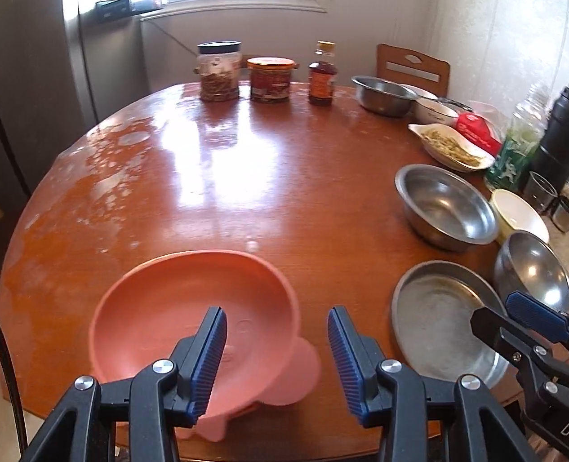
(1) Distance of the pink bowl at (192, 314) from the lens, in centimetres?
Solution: The pink bowl at (192, 314) sits about 20.3 centimetres away.
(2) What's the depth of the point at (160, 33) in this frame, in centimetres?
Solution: Around 102.1 centimetres.
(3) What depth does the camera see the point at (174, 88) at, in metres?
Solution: Maybe 0.670 metres.
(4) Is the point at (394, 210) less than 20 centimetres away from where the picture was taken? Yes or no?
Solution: No.
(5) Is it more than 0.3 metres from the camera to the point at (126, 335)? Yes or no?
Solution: No.
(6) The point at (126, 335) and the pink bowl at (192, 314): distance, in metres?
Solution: Just about 0.057 metres.
